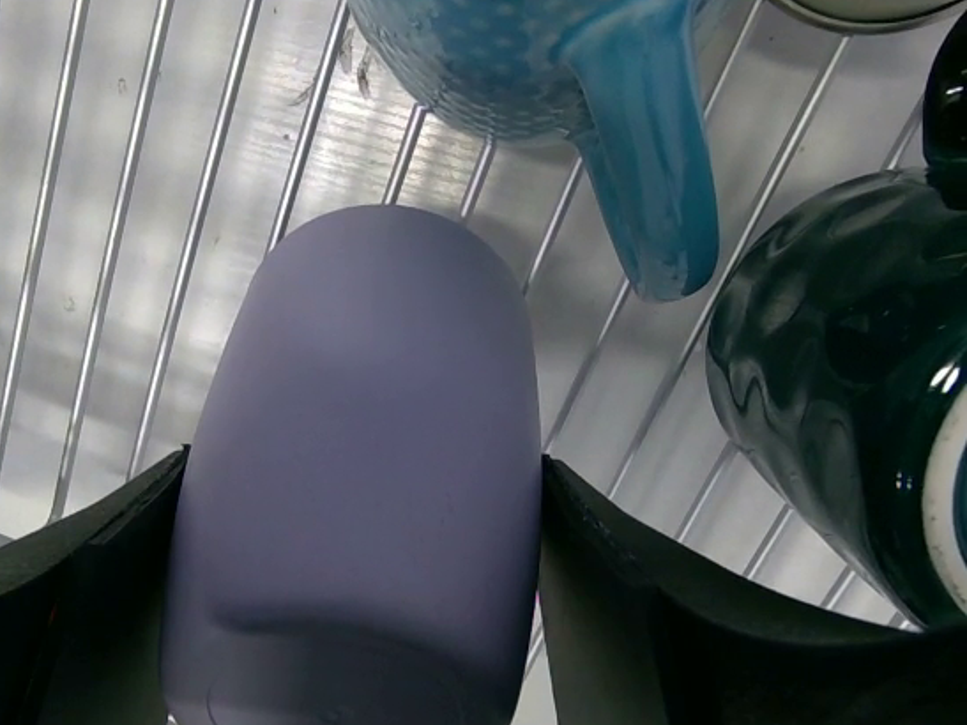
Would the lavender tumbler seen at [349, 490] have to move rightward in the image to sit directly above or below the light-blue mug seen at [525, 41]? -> yes
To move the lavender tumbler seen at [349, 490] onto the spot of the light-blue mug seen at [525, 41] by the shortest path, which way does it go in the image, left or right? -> right
